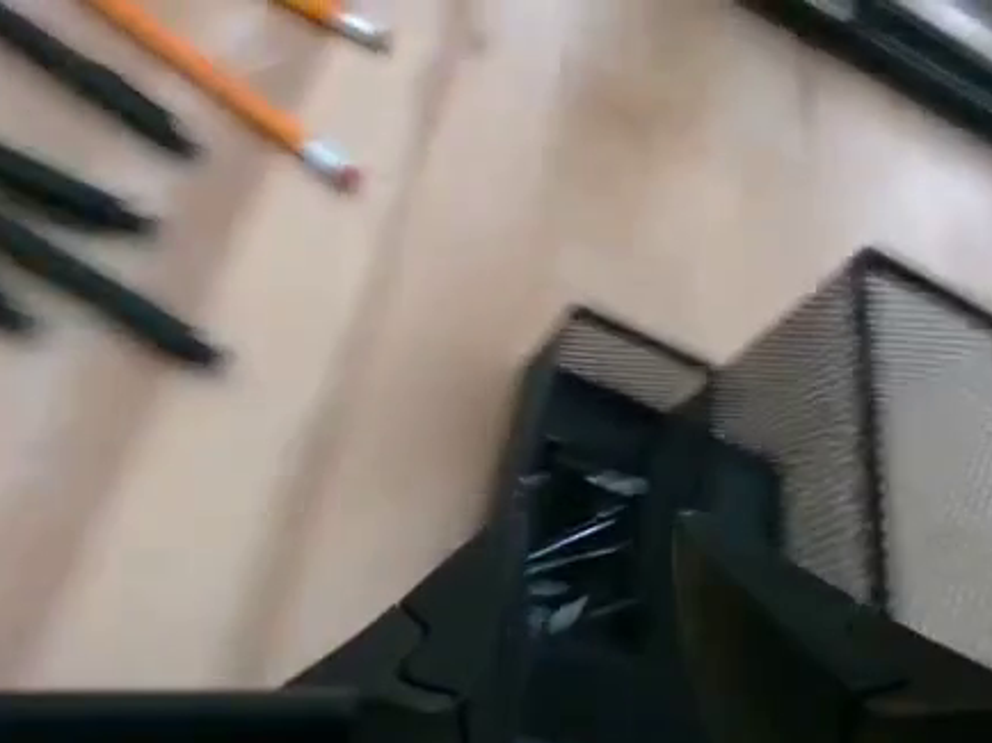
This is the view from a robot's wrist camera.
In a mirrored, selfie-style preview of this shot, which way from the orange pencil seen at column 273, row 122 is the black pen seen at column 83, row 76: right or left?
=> Right
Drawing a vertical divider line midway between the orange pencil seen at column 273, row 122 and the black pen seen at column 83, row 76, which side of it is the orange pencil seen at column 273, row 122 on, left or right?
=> Right
